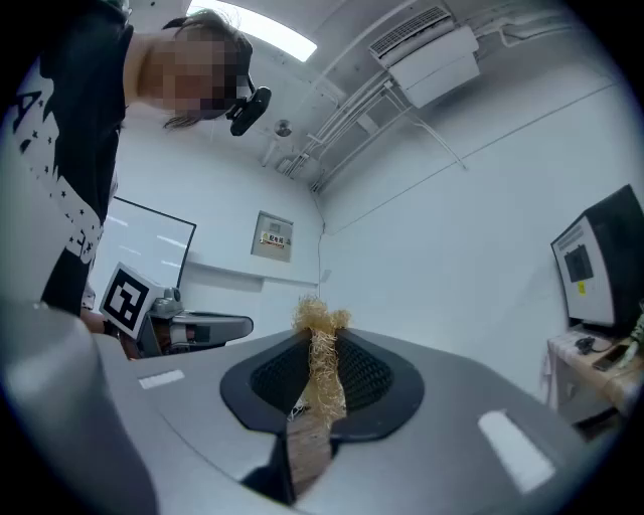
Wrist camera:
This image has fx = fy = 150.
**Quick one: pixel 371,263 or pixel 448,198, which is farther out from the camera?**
pixel 371,263

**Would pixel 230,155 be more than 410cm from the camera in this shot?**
no

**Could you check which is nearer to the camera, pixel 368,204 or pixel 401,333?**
pixel 401,333

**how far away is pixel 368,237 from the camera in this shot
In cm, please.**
roughly 153cm

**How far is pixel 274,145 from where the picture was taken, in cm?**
roughly 165cm

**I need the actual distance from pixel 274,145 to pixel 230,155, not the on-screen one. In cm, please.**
roughly 64cm

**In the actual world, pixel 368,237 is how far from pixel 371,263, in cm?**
roughly 27cm

